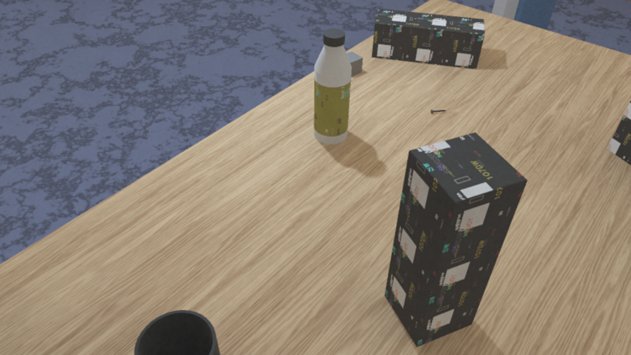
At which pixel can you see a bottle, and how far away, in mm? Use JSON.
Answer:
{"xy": [332, 89], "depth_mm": 726}

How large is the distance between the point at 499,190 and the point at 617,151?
48.2 centimetres

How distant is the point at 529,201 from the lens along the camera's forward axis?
0.70 metres

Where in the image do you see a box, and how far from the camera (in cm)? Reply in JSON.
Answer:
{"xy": [428, 38], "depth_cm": 94.5}

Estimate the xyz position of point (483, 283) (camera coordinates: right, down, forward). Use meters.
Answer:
(0.165, 0.104, 0.503)

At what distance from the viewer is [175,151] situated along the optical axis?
201.3cm

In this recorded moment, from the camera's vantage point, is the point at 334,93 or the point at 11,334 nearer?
the point at 11,334

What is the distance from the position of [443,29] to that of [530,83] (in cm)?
18.7

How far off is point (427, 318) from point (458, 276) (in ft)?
0.20

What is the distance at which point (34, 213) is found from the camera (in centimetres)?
175.5

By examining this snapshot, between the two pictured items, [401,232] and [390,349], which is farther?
[390,349]

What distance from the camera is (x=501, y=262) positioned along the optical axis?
2.039 ft

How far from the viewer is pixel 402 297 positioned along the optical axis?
0.54 metres

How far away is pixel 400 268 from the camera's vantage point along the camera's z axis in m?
0.52

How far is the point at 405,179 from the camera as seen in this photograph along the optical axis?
0.46 meters

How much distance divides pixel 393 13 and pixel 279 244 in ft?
1.84

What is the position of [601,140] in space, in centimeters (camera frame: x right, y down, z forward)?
(45.0, -5.8, 80.5)

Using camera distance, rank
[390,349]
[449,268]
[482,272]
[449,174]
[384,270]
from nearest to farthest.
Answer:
[449,174] → [449,268] → [482,272] → [390,349] → [384,270]

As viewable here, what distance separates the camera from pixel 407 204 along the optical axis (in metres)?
0.47
